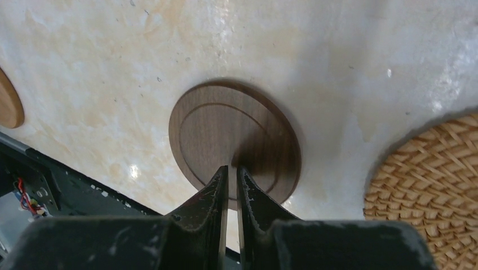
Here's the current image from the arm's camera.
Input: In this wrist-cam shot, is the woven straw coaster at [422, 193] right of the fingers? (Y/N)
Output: Y
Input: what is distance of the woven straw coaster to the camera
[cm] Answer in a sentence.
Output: The image puts the woven straw coaster at a depth of 10.9cm.
